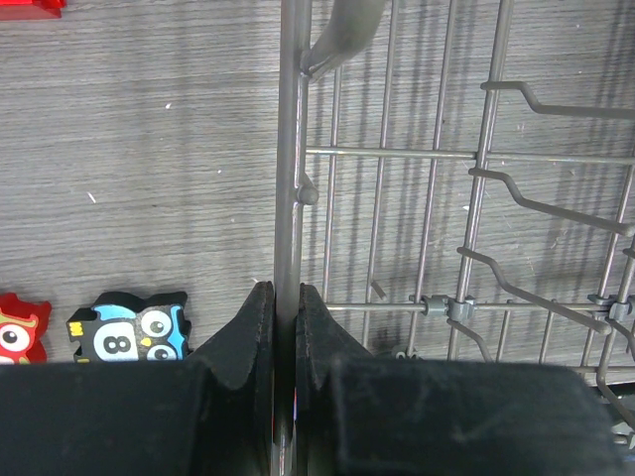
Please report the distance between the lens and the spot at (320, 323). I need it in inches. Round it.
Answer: It's about 4 inches away.
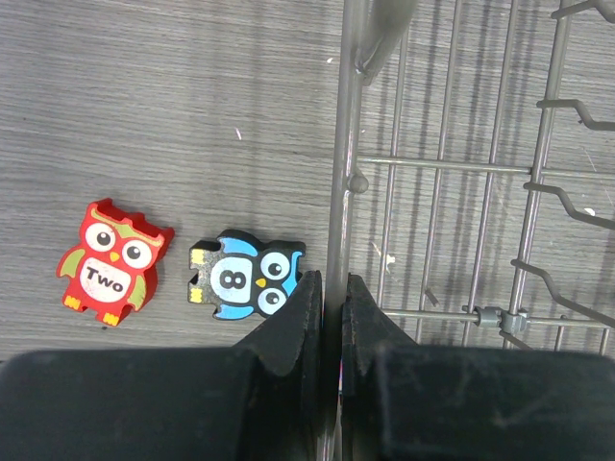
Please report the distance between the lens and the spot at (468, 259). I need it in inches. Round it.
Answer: It's about 11 inches away.
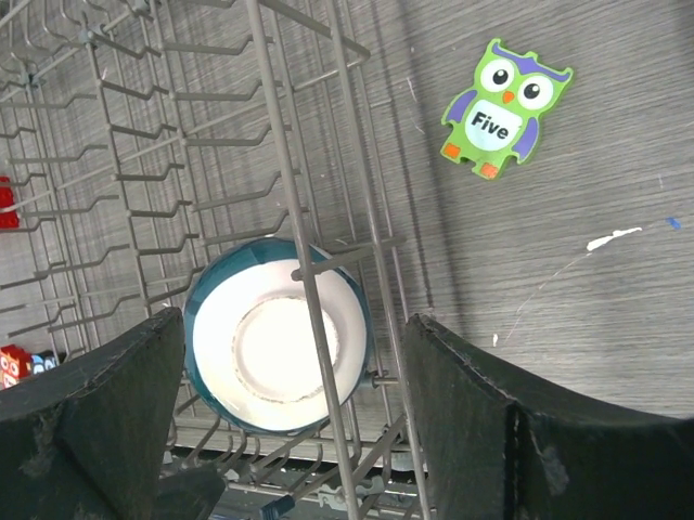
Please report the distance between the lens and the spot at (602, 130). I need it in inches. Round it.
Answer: It's about 11 inches away.
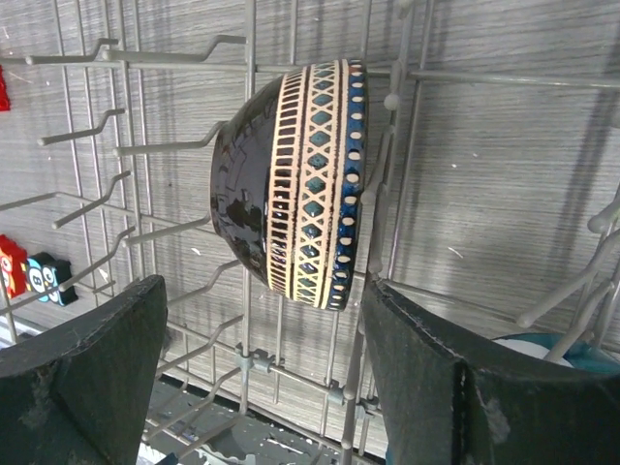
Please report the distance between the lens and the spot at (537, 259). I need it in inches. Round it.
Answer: It's about 9 inches away.
